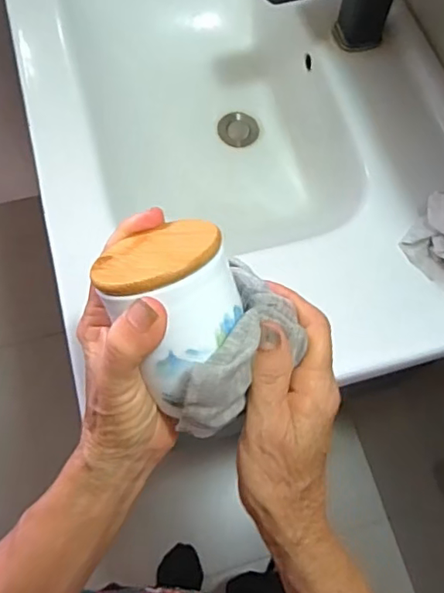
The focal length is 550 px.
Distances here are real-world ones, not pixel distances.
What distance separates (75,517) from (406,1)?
26.23 inches

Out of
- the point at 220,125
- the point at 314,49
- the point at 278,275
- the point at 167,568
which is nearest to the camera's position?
the point at 278,275

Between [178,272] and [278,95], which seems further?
[278,95]

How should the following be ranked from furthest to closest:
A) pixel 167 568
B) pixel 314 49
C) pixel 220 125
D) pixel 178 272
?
1. pixel 167 568
2. pixel 220 125
3. pixel 314 49
4. pixel 178 272

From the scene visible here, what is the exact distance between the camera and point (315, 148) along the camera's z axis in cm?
69.7

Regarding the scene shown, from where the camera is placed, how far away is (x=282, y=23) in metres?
0.778

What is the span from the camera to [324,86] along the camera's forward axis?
659 mm

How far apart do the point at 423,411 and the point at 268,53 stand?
2.714ft

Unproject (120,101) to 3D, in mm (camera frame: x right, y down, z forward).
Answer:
(-129, -249, 690)

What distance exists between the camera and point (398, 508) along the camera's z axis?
48.98 inches

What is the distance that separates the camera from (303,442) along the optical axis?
285 mm

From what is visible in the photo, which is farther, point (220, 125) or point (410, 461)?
point (410, 461)

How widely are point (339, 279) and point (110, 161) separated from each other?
0.292m

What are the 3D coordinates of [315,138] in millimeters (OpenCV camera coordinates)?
(120, -204, 694)

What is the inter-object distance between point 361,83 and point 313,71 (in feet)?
0.206

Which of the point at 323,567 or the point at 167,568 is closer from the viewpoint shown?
the point at 323,567

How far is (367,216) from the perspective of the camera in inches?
22.97

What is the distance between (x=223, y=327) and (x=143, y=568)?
1072 millimetres

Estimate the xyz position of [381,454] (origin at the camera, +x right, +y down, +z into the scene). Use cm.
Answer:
(36.2, 35.2, 127.2)

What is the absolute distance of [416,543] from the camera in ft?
3.985

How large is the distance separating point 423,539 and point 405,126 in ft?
3.091

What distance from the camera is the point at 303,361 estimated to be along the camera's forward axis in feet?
0.978

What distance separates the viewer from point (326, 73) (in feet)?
2.156
